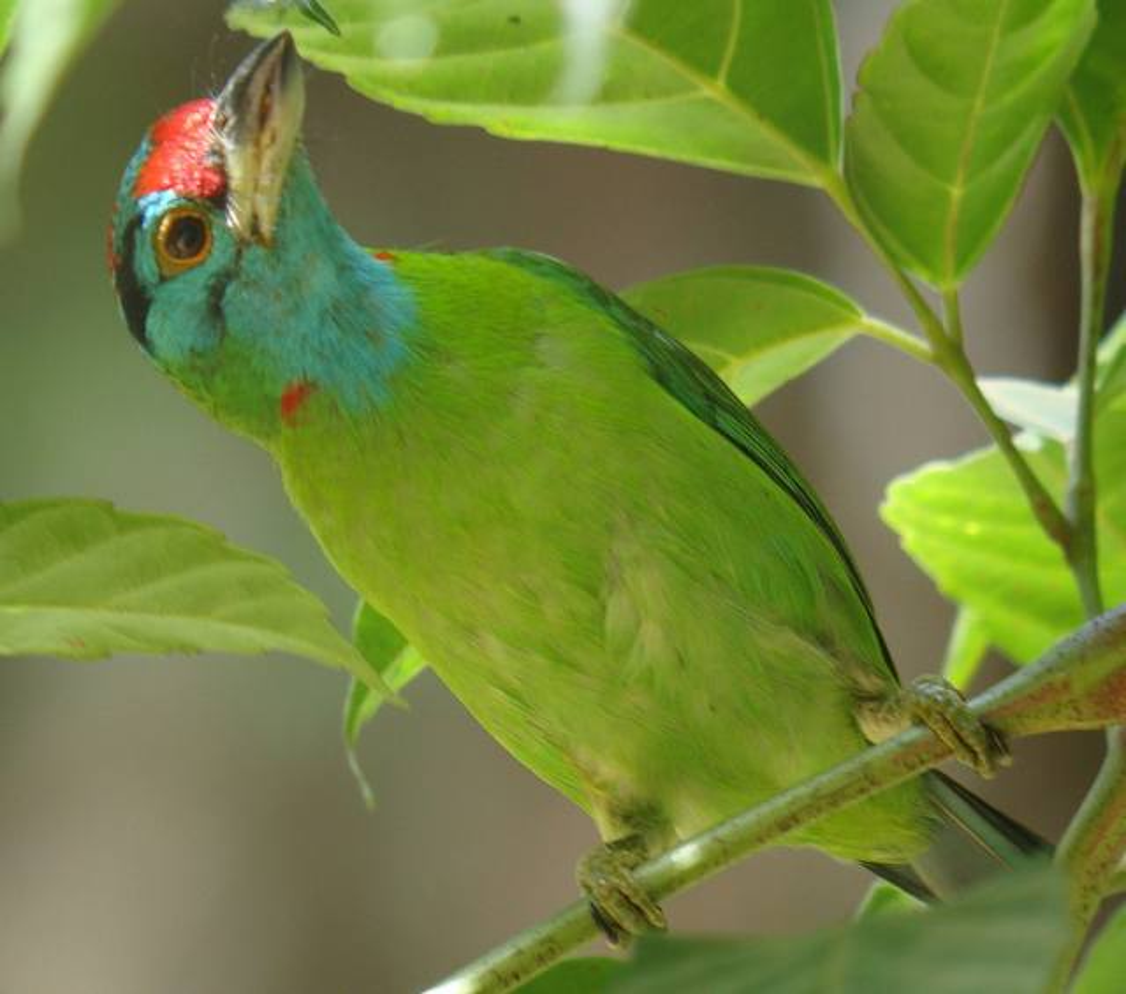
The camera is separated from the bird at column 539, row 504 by 0.381 m.
